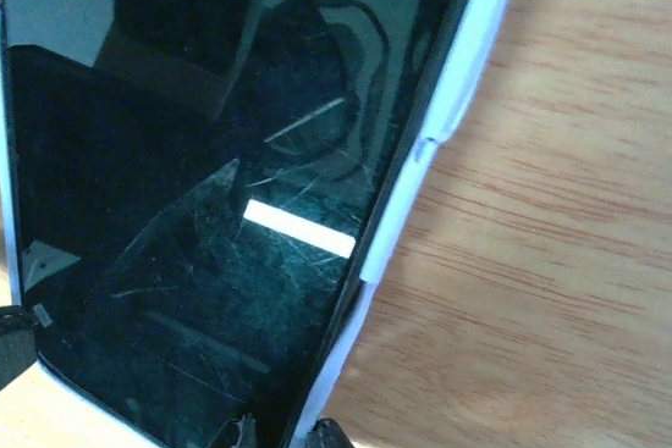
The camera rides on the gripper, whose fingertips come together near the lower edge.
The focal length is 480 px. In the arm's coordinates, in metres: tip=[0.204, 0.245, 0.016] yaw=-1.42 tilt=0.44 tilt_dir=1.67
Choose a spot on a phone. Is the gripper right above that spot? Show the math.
Phone: pixel (216, 148)
Spot straight below the gripper: (282, 440)
Error right in the image: about -0.011 m
Error up in the image: about 0.056 m
Image right, in the arm's axes = (cos(yaw), sin(yaw)) = (cos(-1.42), sin(-1.42)) = (0.150, -0.989)
Image up, in the arm's axes = (-sin(yaw), cos(yaw)) = (0.989, 0.150)
Move = error right * image right + error up * image up = -0.011 * (0.150, -0.989) + 0.056 * (0.989, 0.150) = (0.054, 0.019) m
Goal = tip + move = (0.204, 0.245) + (0.054, 0.019) = (0.258, 0.264) m
Length of the move = sqrt(0.054^2 + 0.019^2) = 0.057 m
Lined up (within 0.02 m)? 0.057 >= 0.02, so no
